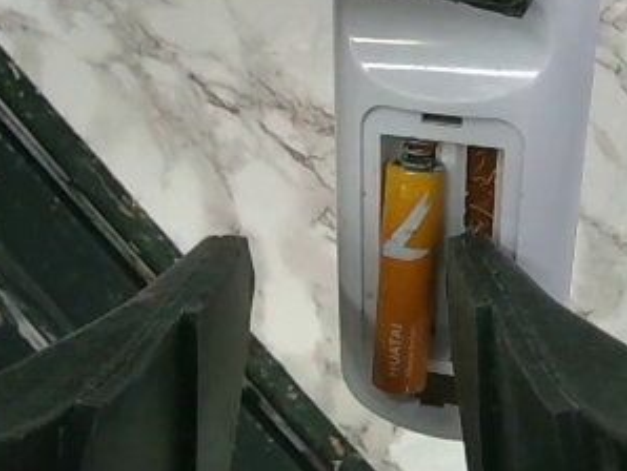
- the surface at [449, 47] camera range: 12.8 cm
- extra camera distance the surface at [354, 331] compared to the surface at [524, 85]: 3.5 cm
- 3D dist the surface at [243, 131] to the surface at [177, 242]: 6.6 cm
- estimated depth of the surface at [308, 66]: 36.5 cm
- the surface at [449, 47] → the surface at [354, 331] length: 6.0 cm
- the surface at [243, 131]/the surface at [466, 167] closer to camera: the surface at [466, 167]
